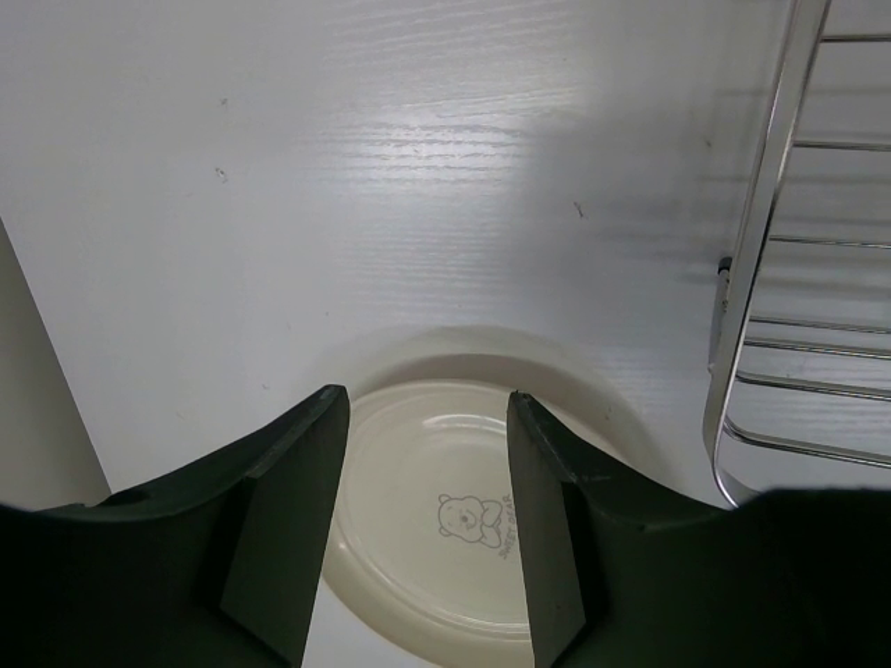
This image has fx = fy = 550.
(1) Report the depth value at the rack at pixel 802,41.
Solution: 7.2 in
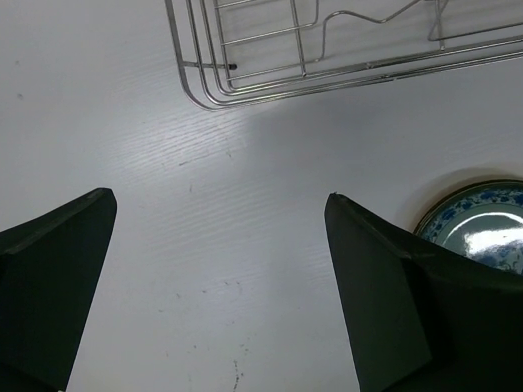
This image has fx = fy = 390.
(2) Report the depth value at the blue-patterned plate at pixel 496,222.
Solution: 13.1 in
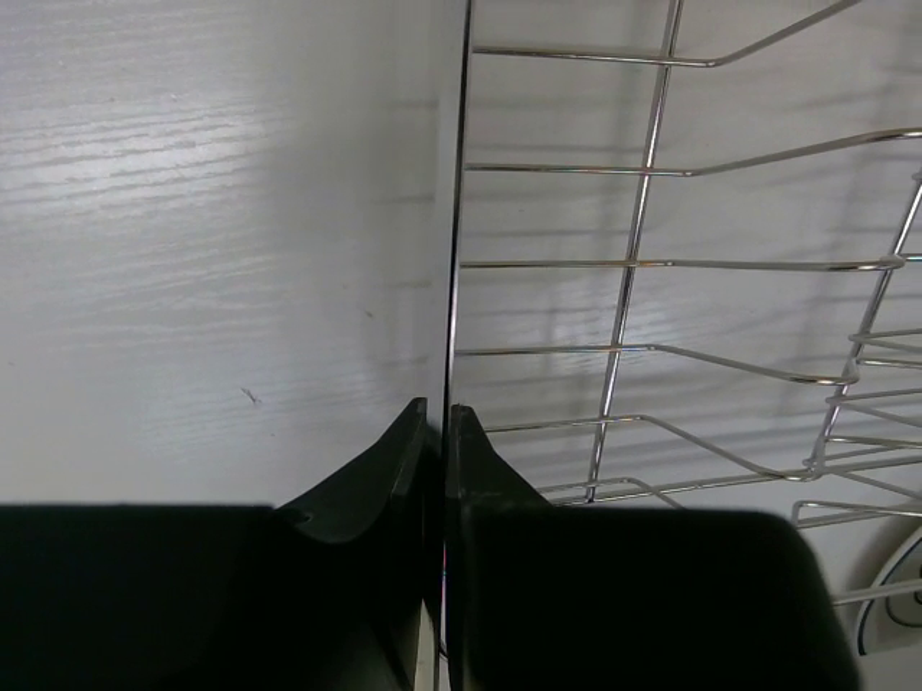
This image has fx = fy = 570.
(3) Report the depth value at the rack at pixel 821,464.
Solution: 11.6 in
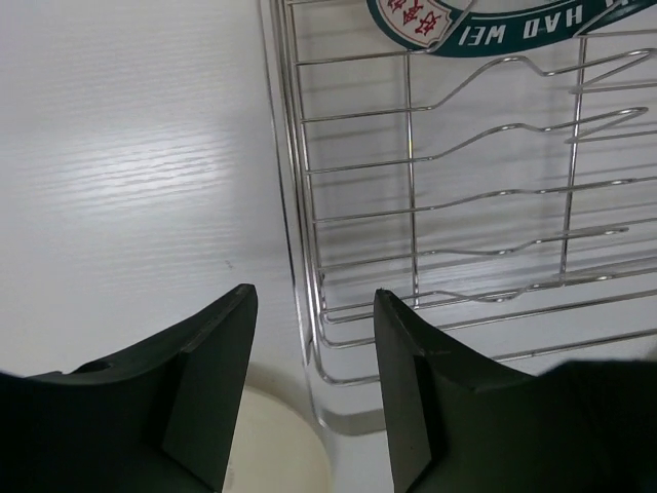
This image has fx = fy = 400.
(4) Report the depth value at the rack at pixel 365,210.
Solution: 10.9 in
